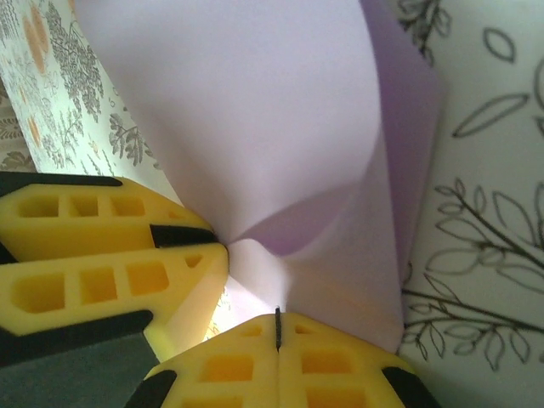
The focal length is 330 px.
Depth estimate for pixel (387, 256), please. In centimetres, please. 6.1 centimeters.
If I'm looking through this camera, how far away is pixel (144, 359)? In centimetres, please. 8.0 centimeters.
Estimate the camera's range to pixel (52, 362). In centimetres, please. 6.5 centimeters.
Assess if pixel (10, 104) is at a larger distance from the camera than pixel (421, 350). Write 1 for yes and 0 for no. 1
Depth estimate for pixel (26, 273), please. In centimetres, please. 7.5 centimeters.
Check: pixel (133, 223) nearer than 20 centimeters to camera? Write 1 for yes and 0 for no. 1
